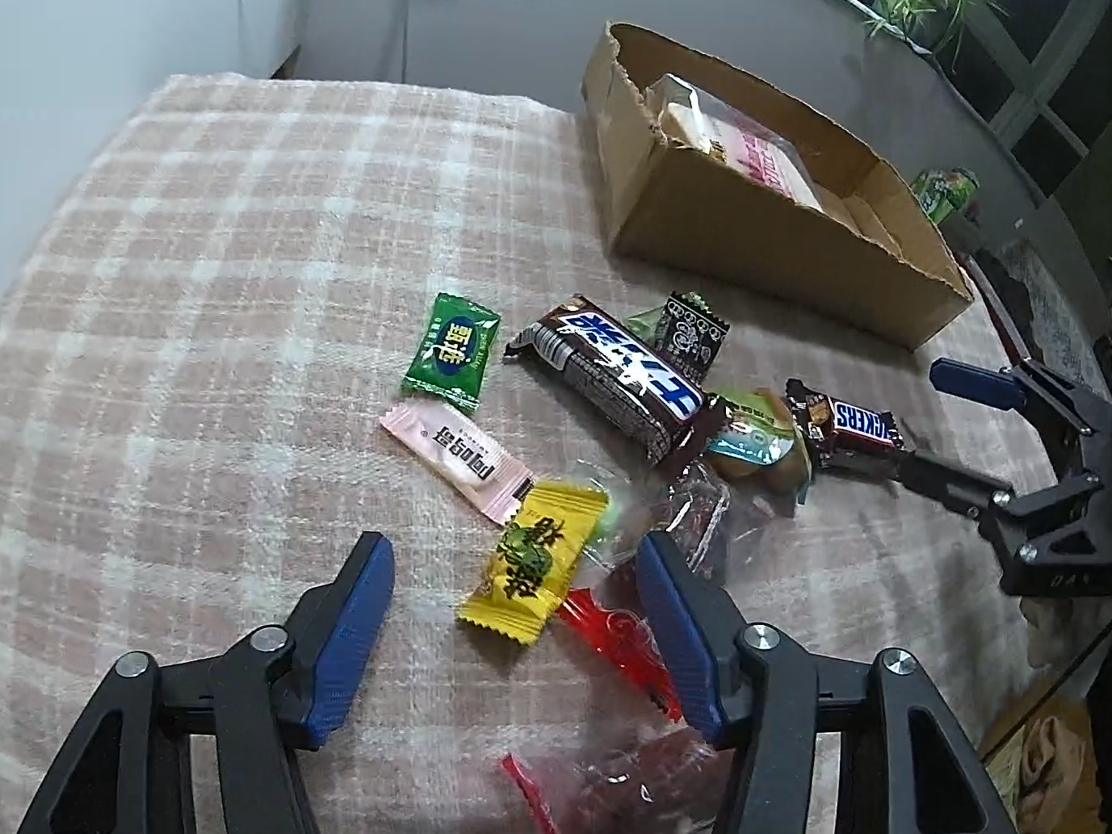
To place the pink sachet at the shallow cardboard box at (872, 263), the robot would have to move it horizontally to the right in the image.
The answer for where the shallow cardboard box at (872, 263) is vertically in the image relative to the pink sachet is up.
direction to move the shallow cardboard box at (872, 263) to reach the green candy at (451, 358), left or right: left
